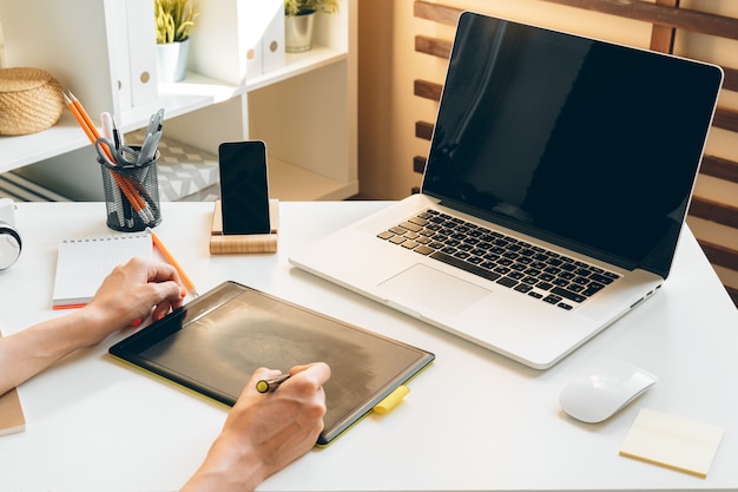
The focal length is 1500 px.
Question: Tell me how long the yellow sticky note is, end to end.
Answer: 8cm.

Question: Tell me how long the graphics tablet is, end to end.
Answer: 30cm.

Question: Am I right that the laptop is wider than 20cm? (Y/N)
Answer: Y.

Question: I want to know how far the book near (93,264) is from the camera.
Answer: 156cm.

